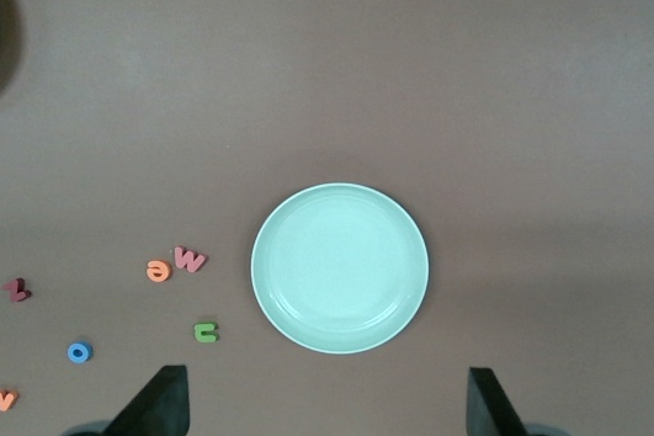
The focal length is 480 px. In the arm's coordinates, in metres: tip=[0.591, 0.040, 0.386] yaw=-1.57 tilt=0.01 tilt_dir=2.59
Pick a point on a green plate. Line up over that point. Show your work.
Green plate: at (341, 266)
Spot straight below the gripper: (353, 214)
Offset right in the image: about -0.016 m
Offset up in the image: about -0.062 m
Image right, in the arm's axes = (cos(yaw), sin(yaw)) = (cos(-1.57), sin(-1.57)) = (0.001, -1.000)
Image up, in the arm's axes = (-sin(yaw), cos(yaw)) = (1.000, 0.001)
Move = offset right * image right + offset up * image up = -0.016 * (0.001, -1.000) + (-0.062) * (1.000, 0.001) = (-0.062, 0.016) m
Target = tip + move = (0.591, 0.040) + (-0.062, 0.016) = (0.529, 0.056) m
Distance to move = sqrt((-0.062)^2 + 0.016^2) = 0.064 m
Lined up before moving (within 0.02 m)? 0.064 >= 0.02, so no
